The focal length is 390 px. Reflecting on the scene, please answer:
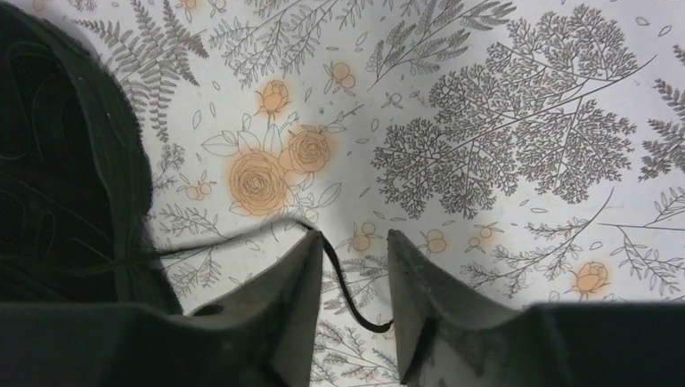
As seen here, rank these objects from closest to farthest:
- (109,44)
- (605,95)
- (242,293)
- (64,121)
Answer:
(242,293) < (605,95) < (64,121) < (109,44)

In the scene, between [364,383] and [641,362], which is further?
[364,383]

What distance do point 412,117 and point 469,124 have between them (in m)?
0.033

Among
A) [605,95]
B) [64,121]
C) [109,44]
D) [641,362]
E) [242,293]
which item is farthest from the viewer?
[109,44]

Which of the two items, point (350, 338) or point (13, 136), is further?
point (350, 338)

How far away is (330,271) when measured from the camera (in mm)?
257

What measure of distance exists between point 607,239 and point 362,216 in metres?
0.145

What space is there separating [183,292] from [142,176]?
8.8 cm

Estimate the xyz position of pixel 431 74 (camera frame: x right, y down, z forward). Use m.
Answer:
(0.051, -0.069, 0.220)

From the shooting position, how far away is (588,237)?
0.219 metres

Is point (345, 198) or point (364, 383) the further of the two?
point (364, 383)

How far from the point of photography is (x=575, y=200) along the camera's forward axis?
0.712 feet

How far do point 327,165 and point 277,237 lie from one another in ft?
0.198

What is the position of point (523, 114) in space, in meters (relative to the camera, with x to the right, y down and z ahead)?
(0.103, -0.045, 0.214)

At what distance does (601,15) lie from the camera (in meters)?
0.196

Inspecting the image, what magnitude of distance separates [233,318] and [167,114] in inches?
8.83

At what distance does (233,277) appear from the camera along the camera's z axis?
27.3cm

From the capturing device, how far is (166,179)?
26.8cm

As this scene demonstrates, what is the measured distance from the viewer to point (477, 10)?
0.208 meters

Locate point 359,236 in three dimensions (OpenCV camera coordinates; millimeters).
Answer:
(11, 27, 248)

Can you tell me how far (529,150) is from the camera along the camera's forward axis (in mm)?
217

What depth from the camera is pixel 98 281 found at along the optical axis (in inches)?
9.26

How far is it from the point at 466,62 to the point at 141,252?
0.823ft
